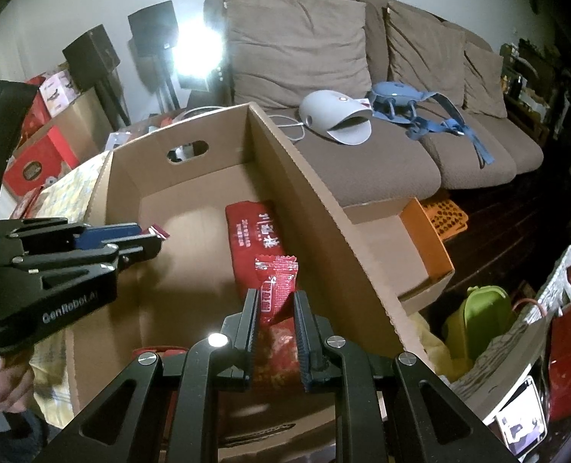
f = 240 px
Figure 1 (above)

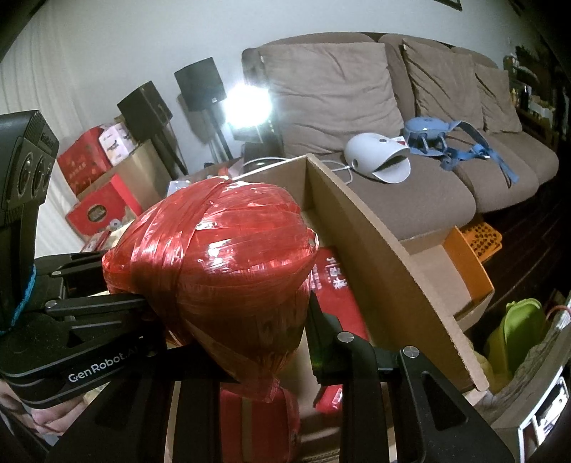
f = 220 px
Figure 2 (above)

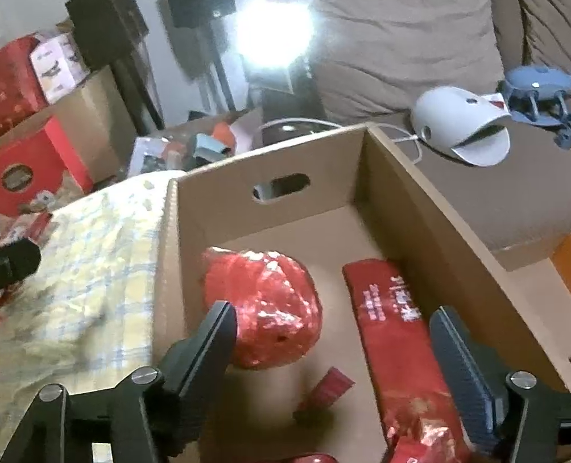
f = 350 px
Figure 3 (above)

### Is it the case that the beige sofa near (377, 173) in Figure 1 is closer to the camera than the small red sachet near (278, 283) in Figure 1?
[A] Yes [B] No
B

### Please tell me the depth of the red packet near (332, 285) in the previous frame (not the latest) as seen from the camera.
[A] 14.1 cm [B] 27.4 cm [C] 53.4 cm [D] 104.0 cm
B

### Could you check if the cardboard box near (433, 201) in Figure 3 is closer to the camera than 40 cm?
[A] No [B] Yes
B

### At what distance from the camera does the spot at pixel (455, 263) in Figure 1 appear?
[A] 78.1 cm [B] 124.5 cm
A

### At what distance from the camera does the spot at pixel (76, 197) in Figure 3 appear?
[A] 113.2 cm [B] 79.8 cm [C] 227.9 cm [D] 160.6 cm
B

